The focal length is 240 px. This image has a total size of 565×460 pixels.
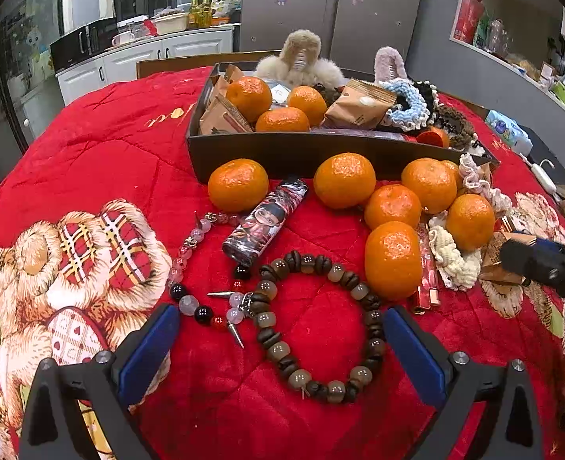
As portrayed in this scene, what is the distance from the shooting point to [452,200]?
5.45 inches

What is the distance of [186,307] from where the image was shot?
0.105 m

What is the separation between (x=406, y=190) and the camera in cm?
13.9

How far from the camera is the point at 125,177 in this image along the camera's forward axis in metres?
0.164

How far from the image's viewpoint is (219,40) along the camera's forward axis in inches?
43.70

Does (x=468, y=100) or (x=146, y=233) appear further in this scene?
(x=468, y=100)

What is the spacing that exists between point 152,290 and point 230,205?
0.065 m

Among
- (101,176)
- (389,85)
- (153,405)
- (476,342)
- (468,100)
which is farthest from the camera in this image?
(468,100)

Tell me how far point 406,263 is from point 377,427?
8.0cm

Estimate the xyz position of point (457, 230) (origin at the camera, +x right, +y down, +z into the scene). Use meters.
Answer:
(0.116, 0.000, 0.129)

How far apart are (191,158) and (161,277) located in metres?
0.080

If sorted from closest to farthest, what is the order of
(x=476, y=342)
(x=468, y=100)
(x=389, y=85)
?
(x=476, y=342) < (x=389, y=85) < (x=468, y=100)

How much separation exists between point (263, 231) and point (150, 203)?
8.7cm

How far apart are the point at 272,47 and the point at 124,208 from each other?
1.154m

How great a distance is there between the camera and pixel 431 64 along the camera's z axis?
2.819 ft

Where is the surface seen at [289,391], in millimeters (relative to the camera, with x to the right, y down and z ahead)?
(3, 70, 88)

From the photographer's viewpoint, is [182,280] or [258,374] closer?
[258,374]

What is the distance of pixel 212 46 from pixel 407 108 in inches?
58.95

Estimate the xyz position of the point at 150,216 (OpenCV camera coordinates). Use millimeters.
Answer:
(-86, -9, 141)

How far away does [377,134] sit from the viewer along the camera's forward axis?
17.0cm

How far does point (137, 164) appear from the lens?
175 millimetres

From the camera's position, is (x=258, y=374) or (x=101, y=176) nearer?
(x=258, y=374)

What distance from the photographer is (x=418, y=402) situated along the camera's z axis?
8.3cm
